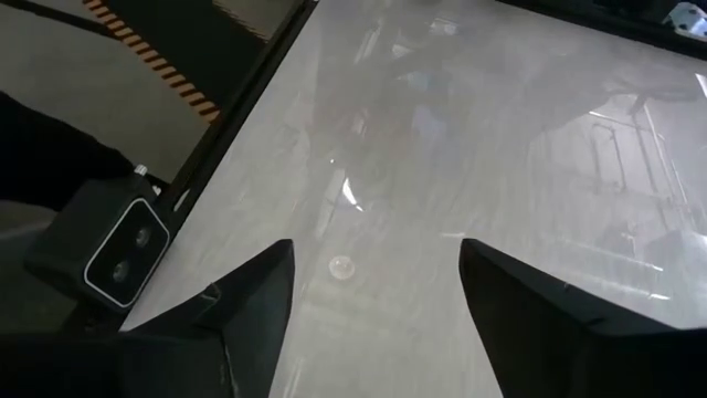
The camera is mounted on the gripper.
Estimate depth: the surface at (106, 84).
The depth is 1255 millimetres.
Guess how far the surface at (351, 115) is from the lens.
I'd say 280 millimetres.
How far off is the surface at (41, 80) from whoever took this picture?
I'd estimate 1228 millimetres.
